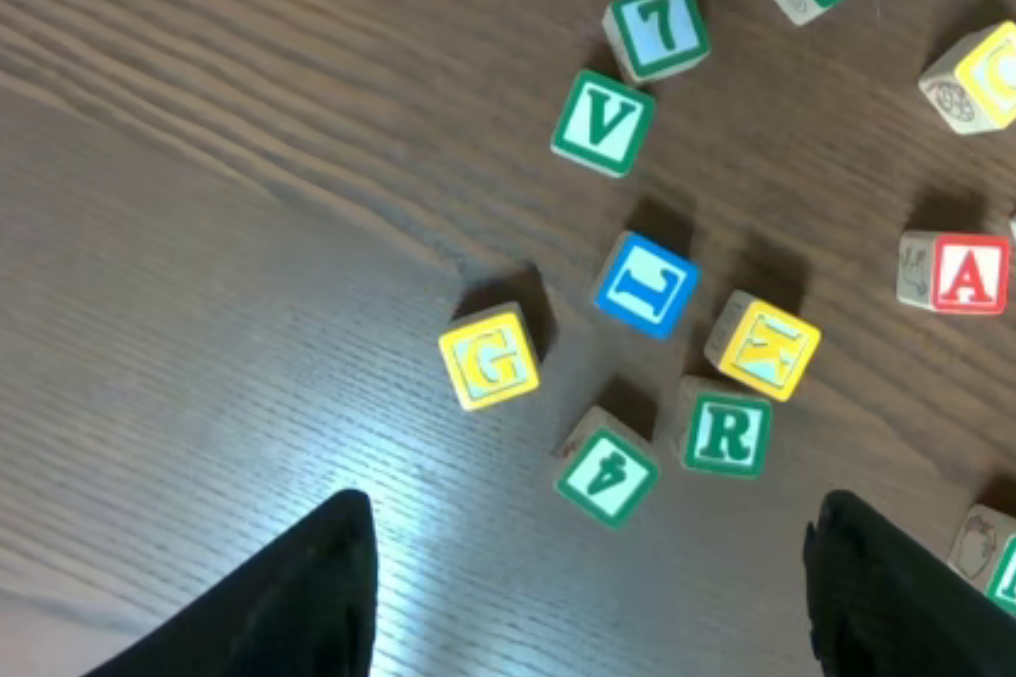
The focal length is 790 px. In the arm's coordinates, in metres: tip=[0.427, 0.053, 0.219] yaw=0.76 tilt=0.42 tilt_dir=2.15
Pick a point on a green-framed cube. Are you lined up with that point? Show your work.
Green-framed cube: pixel (610, 110)
Where the gripper would land: (538, 313)
Error right in the picture ~ 0.025 m
Error up in the picture ~ 0.077 m
Picture right, in the arm's axes = (cos(yaw), sin(yaw)) = (cos(0.76), sin(0.76)) = (0.725, 0.689)
Picture up, in the arm's axes = (-sin(yaw), cos(yaw)) = (-0.689, 0.725)
Move = error right * picture right + error up * picture up = 0.025 * (0.725, 0.689) + 0.077 * (-0.689, 0.725) = (-0.035, 0.073) m
Goal = tip + move = (0.427, 0.053) + (-0.035, 0.073) = (0.392, 0.126) m
Distance to move = sqrt((-0.035)**2 + 0.073**2) = 0.081 m
Lined up (within 0.02 m)? 0.081 >= 0.02, so no
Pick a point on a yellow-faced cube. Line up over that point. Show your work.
Yellow-faced cube: pixel (486, 342)
Where the gripper would land: (538, 313)
Error right in the picture ~ -0.019 m
Error up in the picture ~ -0.007 m
Picture right, in the arm's axes = (cos(yaw), sin(yaw)) = (cos(0.76), sin(0.76)) = (0.725, 0.689)
Picture up, in the arm's axes = (-sin(yaw), cos(yaw)) = (-0.689, 0.725)
Move = error right * picture right + error up * picture up = -0.019 * (0.725, 0.689) + (-0.007) * (-0.689, 0.725) = (-0.009, -0.018) m
Goal = tip + move = (0.427, 0.053) + (-0.009, -0.018) = (0.418, 0.035) m
Distance to move = sqrt((-0.009)**2 + (-0.018)**2) = 0.02012 m
Lined up already (within 0.02 m)? 0.02012 >= 0.02, so no
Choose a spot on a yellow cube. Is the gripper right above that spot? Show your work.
Yellow cube: pixel (761, 344)
Where the gripper would land: (538, 313)
Error right in the picture ~ 0.083 m
Error up in the picture ~ -0.009 m
Picture right, in the arm's axes = (cos(yaw), sin(yaw)) = (cos(0.76), sin(0.76)) = (0.725, 0.689)
Picture up, in the arm's axes = (-sin(yaw), cos(yaw)) = (-0.689, 0.725)
Move = error right * picture right + error up * picture up = 0.083 * (0.725, 0.689) + (-0.009) * (-0.689, 0.725) = (0.066, 0.051) m
Goal = tip + move = (0.427, 0.053) + (0.066, 0.051) = (0.493, 0.104) m
Distance to move = sqrt(0.066**2 + 0.051**2) = 0.083 m
Lined up (within 0.02 m)? 0.083 >= 0.02, so no
